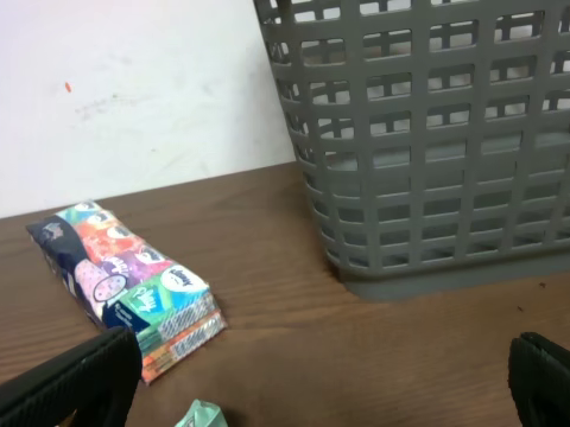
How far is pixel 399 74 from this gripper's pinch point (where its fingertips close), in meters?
0.173

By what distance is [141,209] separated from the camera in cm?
57.6

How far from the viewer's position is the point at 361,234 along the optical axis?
0.938 ft

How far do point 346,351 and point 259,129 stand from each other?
0.392m

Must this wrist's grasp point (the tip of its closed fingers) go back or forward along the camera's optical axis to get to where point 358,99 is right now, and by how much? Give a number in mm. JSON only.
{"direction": "forward", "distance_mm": 126}

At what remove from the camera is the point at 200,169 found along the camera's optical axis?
0.624 m

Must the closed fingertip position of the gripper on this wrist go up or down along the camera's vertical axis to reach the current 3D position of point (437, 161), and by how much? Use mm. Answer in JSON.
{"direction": "up", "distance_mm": 68}

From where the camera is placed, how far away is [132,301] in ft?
1.000

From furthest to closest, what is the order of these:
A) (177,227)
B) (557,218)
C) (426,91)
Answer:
(177,227) → (557,218) → (426,91)

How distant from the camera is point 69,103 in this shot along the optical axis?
55.4 centimetres

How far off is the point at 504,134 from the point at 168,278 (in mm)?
271

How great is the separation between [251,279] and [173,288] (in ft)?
0.321

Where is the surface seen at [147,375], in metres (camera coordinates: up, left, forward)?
(-0.122, 0.102, 0.299)

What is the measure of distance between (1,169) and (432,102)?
0.619 meters

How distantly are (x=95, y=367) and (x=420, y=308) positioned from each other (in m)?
0.285

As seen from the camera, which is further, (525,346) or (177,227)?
(177,227)

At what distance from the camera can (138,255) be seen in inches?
14.07

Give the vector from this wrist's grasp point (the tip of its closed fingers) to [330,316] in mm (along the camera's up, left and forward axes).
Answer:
(-55, -31, 236)

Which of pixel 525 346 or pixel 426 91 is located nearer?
pixel 525 346

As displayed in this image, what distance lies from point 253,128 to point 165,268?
0.318m

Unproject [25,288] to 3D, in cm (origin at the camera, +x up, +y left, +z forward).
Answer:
(-8.3, 28.3, 45.0)

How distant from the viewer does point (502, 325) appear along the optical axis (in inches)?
11.29

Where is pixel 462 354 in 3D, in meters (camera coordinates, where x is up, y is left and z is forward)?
(-0.105, -0.132, 0.273)

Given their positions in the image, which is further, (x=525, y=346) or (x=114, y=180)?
(x=114, y=180)

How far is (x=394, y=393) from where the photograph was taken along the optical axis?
0.852 ft

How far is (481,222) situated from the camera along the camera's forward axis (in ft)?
0.925

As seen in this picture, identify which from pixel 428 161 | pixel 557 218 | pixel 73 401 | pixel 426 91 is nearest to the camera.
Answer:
pixel 73 401
